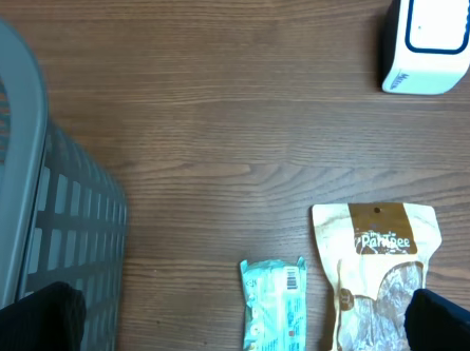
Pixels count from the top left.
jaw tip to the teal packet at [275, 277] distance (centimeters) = 31.0
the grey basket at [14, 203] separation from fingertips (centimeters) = 11.8
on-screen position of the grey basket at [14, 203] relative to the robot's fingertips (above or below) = above
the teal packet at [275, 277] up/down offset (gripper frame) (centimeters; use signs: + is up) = -19.9
